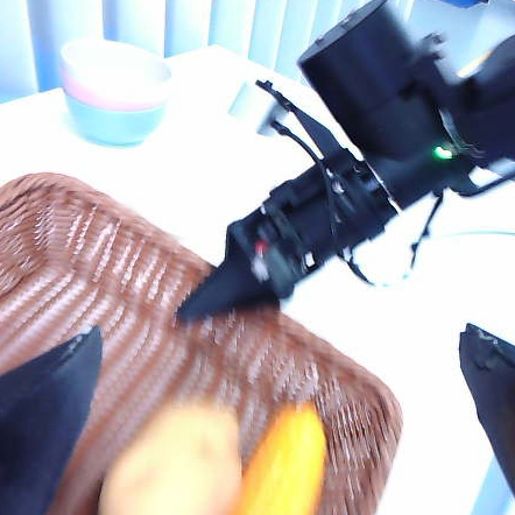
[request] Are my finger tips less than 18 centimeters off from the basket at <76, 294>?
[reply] no
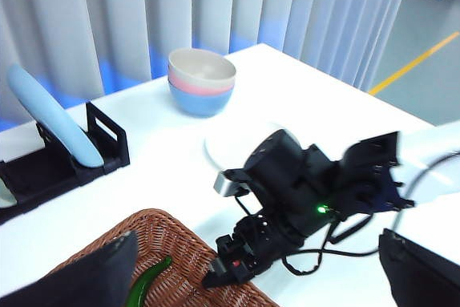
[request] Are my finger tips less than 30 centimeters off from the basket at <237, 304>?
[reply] no
